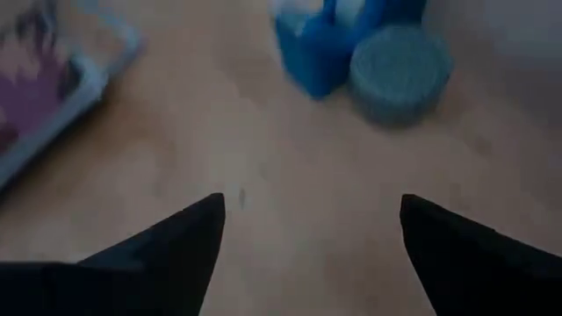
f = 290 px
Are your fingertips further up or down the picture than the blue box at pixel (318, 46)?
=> down
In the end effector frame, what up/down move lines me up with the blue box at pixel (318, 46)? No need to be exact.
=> 60 mm up
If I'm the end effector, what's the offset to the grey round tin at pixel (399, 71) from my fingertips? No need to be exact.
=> 66 mm right, 44 mm up, 98 mm forward
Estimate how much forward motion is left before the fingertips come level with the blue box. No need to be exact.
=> about 106 mm
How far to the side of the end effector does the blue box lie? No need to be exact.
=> 13 mm right
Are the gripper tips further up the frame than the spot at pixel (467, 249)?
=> yes
